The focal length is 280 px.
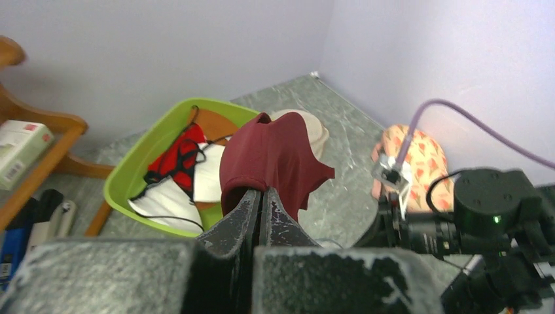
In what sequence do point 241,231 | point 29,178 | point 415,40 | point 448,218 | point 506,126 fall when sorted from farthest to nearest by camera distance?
point 415,40 → point 506,126 → point 29,178 → point 448,218 → point 241,231

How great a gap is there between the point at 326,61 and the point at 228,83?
1.249 ft

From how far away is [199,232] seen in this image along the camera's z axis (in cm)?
51.0

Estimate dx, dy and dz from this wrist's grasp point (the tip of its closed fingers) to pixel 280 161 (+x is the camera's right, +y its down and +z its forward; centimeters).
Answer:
(0.8, -1.6, 1.6)

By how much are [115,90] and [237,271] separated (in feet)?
2.257

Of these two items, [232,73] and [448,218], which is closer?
[448,218]

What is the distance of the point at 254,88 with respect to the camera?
0.889 m

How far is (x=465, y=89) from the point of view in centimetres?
67.2

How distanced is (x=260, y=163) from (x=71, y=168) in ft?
2.034

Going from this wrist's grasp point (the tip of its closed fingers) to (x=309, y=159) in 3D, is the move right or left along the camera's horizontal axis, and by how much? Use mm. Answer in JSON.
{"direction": "right", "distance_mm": 30}

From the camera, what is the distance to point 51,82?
53.7 centimetres

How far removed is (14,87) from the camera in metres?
0.509

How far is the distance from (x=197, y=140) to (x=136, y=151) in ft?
0.416

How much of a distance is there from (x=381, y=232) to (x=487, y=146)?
0.500 metres

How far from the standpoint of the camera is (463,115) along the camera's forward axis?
2.276 feet

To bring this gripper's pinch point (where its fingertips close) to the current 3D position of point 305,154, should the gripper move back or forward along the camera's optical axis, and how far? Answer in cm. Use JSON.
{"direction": "forward", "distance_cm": 5.6}

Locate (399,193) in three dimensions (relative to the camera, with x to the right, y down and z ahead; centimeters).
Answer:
(15.9, 4.5, 36.4)

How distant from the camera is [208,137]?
2.233 feet

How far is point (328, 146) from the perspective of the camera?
763 mm

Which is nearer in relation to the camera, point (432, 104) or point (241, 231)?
point (241, 231)

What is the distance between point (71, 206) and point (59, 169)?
0.353 ft

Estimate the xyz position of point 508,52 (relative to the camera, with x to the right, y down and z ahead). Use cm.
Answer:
(48.1, -22.0, 58.0)

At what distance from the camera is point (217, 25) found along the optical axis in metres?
0.674

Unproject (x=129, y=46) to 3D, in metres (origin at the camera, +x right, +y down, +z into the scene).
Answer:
(-0.306, -0.234, 0.584)

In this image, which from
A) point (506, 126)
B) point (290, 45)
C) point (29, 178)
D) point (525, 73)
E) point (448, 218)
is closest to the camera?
point (448, 218)

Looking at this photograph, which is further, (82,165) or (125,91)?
(125,91)

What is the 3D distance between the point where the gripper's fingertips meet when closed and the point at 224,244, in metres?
0.075
